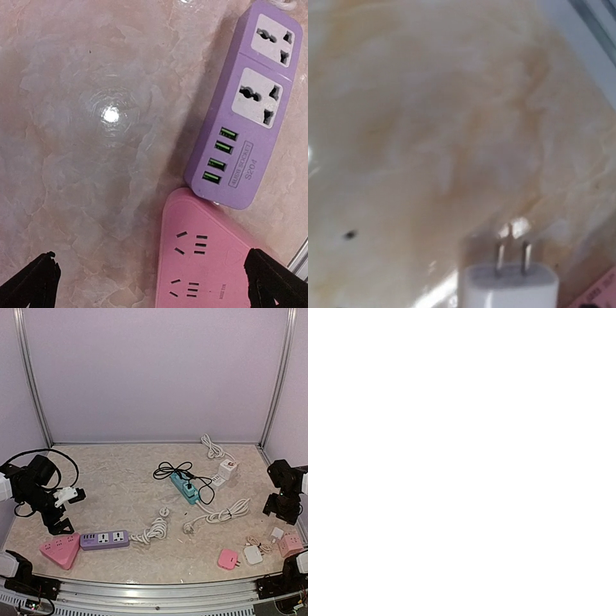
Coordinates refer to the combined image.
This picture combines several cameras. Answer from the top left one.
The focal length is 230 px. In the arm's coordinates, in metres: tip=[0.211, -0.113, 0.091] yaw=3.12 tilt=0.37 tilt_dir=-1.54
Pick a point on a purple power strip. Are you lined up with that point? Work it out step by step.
Purple power strip: at (249, 110)
Where the gripper would land: (151, 208)
Error right in the image ≈ 0.068 m
Error up in the image ≈ 0.074 m
Image right, in the arm's axes = (cos(yaw), sin(yaw)) = (cos(3.12), sin(3.12)) = (-1.000, 0.022)
Image up, in the arm's axes = (-sin(yaw), cos(yaw)) = (-0.022, -1.000)
Move = error right * image right + error up * image up = 0.068 * (-1.000, 0.022) + 0.074 * (-0.022, -1.000) = (-0.070, -0.073) m
Target = tip + move = (0.211, -0.113) + (-0.070, -0.073) = (0.141, -0.186) m
Length of the move = sqrt((-0.070)^2 + (-0.073)^2) = 0.101 m
Lined up (within 0.02 m)? 0.101 >= 0.02, so no
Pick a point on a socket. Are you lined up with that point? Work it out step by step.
Socket: at (211, 257)
Where the gripper would land: (151, 208)
Error right in the image ≈ 0.043 m
Error up in the image ≈ -0.028 m
Image right, in the arm's axes = (cos(yaw), sin(yaw)) = (cos(3.12), sin(3.12)) = (-1.000, 0.022)
Image up, in the arm's axes = (-sin(yaw), cos(yaw)) = (-0.022, -1.000)
Move = error right * image right + error up * image up = 0.043 * (-1.000, 0.022) + (-0.028) * (-0.022, -1.000) = (-0.042, 0.029) m
Target = tip + move = (0.211, -0.113) + (-0.042, 0.029) = (0.169, -0.084) m
Length of the move = sqrt((-0.042)^2 + 0.029^2) = 0.051 m
Lined up (within 0.02 m)? 0.051 >= 0.02, so no
